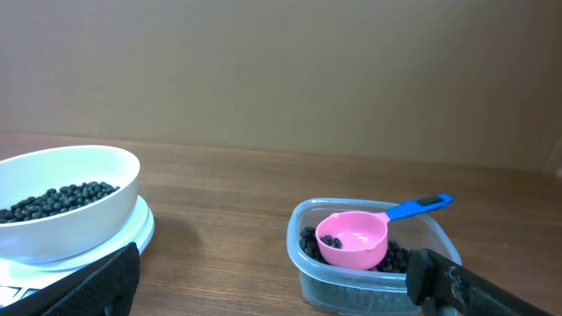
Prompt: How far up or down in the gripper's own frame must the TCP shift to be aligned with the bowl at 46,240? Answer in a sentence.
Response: The TCP, moving up or down in the gripper's own frame to center on the bowl at 46,240, needs to go 0.100 meters down.

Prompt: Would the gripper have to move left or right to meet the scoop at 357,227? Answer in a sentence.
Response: In the photo, the scoop at 357,227 is found to the right of the gripper.

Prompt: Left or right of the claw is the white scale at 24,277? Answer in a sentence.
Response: Relative to the gripper, the white scale at 24,277 is on the left.

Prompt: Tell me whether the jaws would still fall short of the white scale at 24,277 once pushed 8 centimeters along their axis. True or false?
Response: True

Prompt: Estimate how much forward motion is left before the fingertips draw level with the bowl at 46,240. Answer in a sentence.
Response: In the pointing direction, the distance still to close between the jaws and the bowl at 46,240 is 0.124 meters.

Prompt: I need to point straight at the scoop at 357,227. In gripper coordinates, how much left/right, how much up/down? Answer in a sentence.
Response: Aligning the claw with the scoop at 357,227 in the gripper's frame takes 0.089 meters to the right and 0.135 meters down.

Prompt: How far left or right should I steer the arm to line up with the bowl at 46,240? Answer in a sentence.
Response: Compared with the fingertips, the bowl at 46,240 sits off to the side by 0.207 meters to the left.

